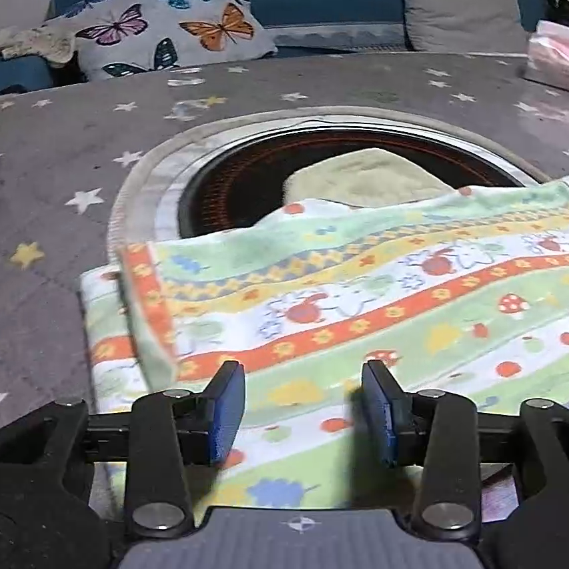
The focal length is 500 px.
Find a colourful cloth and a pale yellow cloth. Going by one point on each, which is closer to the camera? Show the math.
Colourful cloth: pixel (367, 292), depth ≈ 20.8 cm
Pale yellow cloth: pixel (361, 182), depth ≈ 30.8 cm
Comparison: 20.8 < 30.8
Closer: colourful cloth
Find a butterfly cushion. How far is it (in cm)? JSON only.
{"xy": [167, 29], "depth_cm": 136.0}
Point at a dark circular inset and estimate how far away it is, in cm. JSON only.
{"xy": [234, 185], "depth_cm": 31.3}
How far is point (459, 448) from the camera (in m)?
0.08
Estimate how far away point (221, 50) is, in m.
1.42
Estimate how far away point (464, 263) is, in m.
0.22
